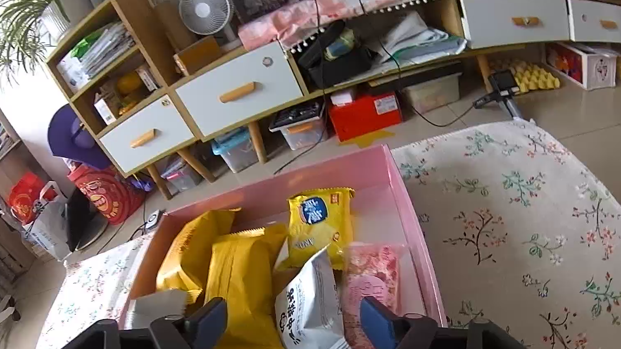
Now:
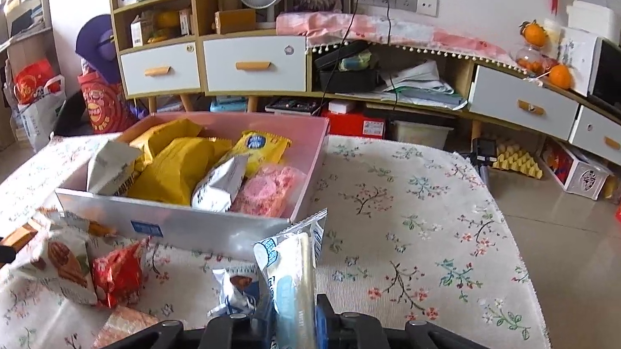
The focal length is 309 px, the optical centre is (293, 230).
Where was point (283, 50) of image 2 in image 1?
[261, 63]
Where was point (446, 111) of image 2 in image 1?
[450, 58]
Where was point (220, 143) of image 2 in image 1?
[272, 233]
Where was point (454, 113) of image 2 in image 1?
[458, 57]
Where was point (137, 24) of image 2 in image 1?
[101, 102]
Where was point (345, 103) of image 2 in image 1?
[348, 91]
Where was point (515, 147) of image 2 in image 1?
[523, 64]
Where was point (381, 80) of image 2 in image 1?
[373, 53]
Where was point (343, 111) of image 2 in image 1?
[349, 100]
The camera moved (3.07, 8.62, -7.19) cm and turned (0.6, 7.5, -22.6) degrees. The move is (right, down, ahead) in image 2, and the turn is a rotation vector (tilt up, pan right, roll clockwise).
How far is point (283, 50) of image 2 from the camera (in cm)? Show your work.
Same point in image 1: (261, 63)
Lens distortion: too large to triangulate
Depth ≈ 88.1 cm
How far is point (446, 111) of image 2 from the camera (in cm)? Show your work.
Same point in image 1: (450, 58)
Lens distortion: too large to triangulate
Depth ≈ 88.8 cm
